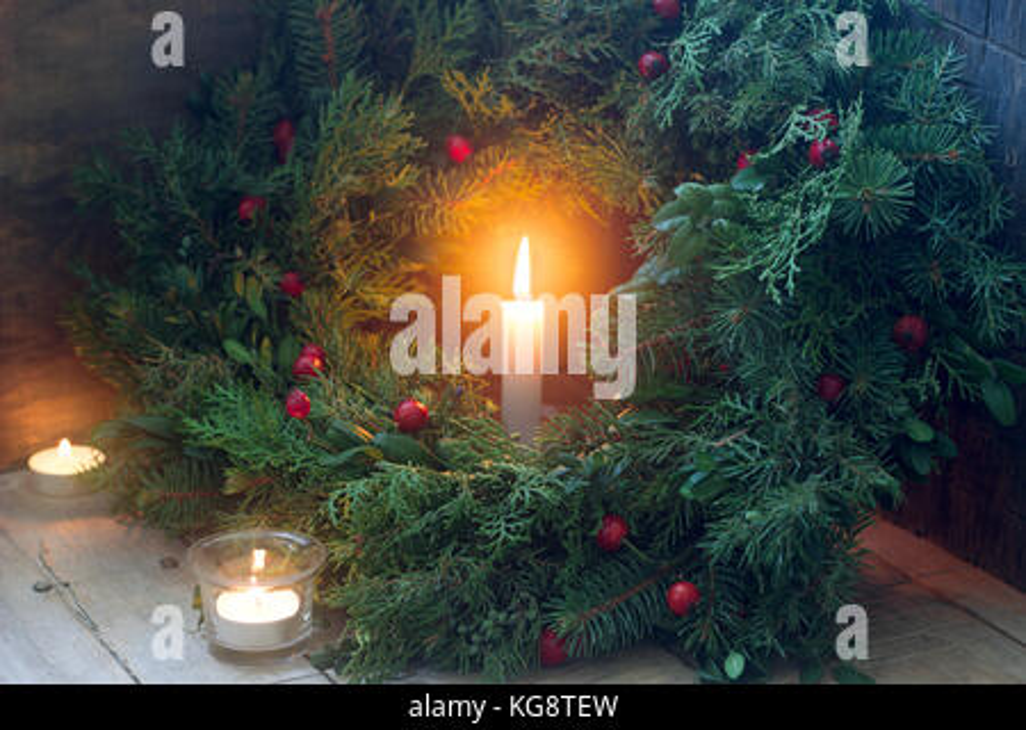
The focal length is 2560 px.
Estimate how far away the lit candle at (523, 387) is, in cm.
114.8
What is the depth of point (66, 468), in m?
1.22
